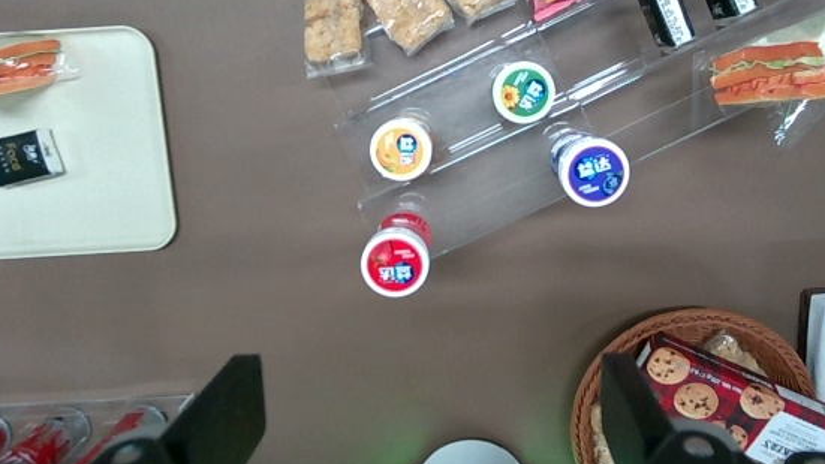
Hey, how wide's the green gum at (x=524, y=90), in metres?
0.056m.
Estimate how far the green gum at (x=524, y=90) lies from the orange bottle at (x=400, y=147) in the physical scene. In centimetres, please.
12.2cm.
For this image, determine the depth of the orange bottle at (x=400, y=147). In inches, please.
20.4in.
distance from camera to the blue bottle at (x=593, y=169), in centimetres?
45.9cm.
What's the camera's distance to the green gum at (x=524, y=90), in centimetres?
51.4cm.
